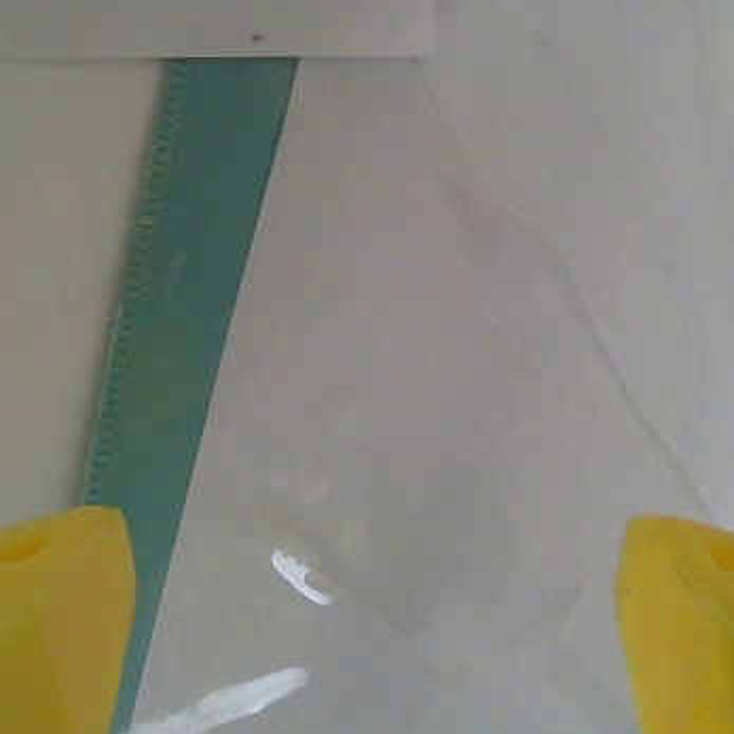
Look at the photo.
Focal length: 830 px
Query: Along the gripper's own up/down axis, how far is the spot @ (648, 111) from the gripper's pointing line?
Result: up by 0.014 meters
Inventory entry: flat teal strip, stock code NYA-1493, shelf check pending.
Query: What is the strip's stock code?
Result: NYA-1493
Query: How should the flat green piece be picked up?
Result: Pinch it across its narrow width.
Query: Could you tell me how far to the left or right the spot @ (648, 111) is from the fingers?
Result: right by 0.063 meters
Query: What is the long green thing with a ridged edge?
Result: It is a flat, straight teal strip with small notch-like marks along one edge.
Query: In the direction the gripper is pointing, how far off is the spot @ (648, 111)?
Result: ~0.125 meters
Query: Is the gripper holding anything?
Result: No, its fingers are apart with nothing gripped between them.
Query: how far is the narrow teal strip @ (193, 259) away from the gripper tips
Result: ~0.062 meters
